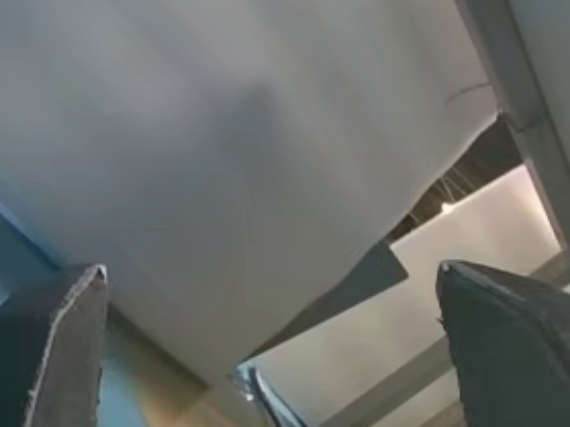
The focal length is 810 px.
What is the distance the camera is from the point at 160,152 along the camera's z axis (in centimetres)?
71.6

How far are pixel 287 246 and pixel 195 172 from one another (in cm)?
14.0

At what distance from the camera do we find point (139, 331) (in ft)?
2.64

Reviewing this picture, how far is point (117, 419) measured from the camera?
60.0cm

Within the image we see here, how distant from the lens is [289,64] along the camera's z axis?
2.387 feet

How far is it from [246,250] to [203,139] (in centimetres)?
13.6

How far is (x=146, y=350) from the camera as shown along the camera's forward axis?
0.80m

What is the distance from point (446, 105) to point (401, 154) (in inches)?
2.55

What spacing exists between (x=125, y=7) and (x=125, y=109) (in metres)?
0.09

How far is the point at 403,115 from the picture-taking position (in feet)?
2.66

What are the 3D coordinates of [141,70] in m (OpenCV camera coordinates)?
(-0.121, -0.121, 0.671)

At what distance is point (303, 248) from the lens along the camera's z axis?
33.04 inches

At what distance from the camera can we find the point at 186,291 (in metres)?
0.80

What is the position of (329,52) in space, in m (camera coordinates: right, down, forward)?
(0.039, -0.146, 0.739)

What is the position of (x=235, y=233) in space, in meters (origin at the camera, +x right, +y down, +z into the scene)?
(-0.050, 0.020, 0.796)

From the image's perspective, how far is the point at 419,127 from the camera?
0.83m

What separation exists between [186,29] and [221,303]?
29.4 cm
